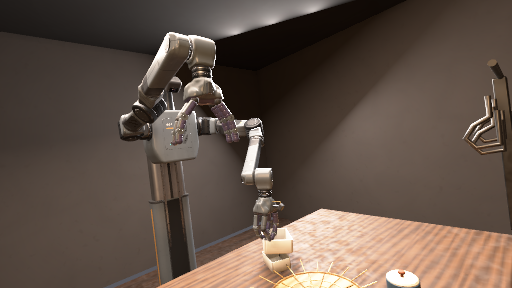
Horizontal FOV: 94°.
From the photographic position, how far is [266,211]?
1.01 meters

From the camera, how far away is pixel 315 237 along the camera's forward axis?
134.9cm

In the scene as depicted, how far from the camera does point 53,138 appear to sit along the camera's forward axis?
7.709 ft

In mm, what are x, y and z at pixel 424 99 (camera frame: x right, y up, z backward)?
(1723, 455, -2444)

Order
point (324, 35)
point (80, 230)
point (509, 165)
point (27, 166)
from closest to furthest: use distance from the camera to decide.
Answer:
point (509, 165)
point (27, 166)
point (80, 230)
point (324, 35)

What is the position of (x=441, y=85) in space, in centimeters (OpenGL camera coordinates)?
(181.0, 57.1, -233.2)

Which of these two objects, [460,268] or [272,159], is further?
[272,159]

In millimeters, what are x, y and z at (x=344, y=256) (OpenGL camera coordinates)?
(408, -518, -1101)

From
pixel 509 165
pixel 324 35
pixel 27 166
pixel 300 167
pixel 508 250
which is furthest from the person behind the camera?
pixel 300 167

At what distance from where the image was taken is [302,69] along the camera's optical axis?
351.6 centimetres

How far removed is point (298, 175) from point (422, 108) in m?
1.87

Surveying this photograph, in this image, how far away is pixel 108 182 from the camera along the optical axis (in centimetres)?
262.5

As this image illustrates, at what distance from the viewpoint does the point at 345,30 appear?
2989 millimetres

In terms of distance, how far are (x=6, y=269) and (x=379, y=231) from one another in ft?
9.86

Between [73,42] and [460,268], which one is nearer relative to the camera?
[460,268]

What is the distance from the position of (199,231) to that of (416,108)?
302.1cm

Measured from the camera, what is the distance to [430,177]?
2465mm

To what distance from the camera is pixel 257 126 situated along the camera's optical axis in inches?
54.09

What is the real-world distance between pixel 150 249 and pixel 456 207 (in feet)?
10.88

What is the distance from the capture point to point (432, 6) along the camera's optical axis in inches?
91.72

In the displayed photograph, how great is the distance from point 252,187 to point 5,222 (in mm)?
2845

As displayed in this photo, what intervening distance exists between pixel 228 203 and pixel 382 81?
2.63 m
